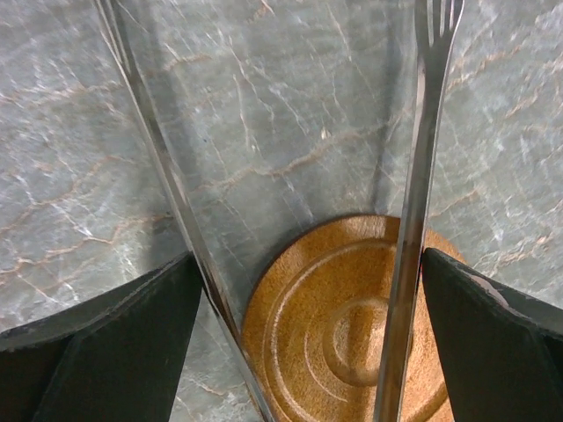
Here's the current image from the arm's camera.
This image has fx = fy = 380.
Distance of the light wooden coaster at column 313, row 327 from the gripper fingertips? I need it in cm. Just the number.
3.1

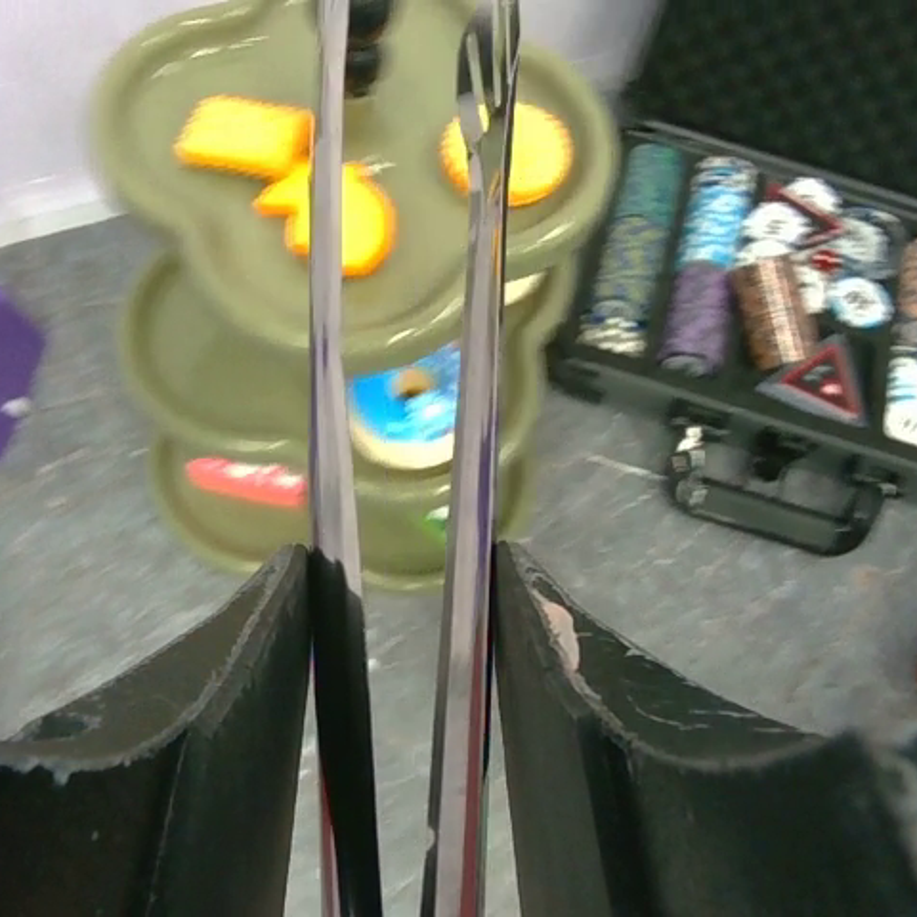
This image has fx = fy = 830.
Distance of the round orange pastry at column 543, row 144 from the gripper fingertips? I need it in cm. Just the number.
23.2

